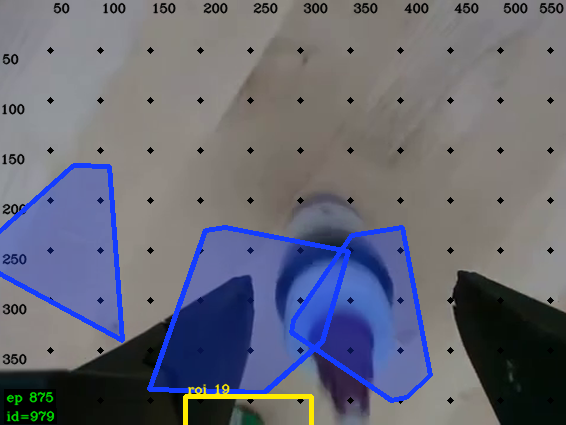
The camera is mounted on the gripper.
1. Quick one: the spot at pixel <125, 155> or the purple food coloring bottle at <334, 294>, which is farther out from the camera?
spot at pixel <125, 155>
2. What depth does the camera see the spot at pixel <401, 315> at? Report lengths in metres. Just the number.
0.192
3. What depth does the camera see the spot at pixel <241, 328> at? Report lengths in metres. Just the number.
0.092
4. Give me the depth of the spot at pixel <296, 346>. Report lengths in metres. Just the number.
0.086
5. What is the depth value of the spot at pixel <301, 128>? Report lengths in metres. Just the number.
0.172
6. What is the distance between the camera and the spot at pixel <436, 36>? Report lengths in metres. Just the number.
0.159
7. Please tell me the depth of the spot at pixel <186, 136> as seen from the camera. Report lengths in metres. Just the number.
0.176
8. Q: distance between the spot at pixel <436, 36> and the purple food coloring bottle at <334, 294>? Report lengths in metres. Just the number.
0.133
